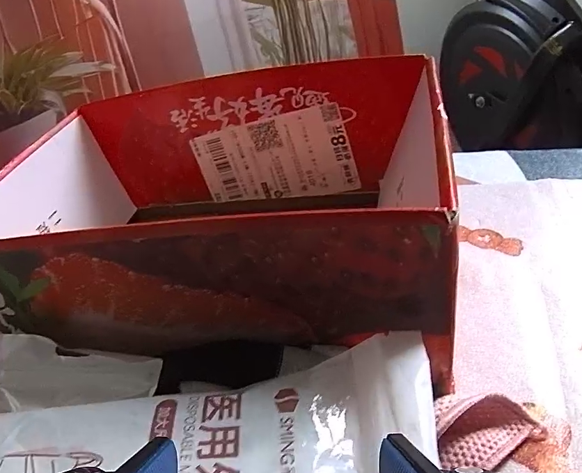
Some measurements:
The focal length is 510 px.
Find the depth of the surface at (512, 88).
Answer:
It's 41.5 in away.
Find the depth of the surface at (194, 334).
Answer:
It's 9.5 in away.
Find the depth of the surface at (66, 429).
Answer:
It's 6.8 in away.
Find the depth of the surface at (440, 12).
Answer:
It's 51.6 in away.
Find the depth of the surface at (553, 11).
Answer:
It's 34.1 in away.
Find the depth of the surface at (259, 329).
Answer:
It's 9.1 in away.
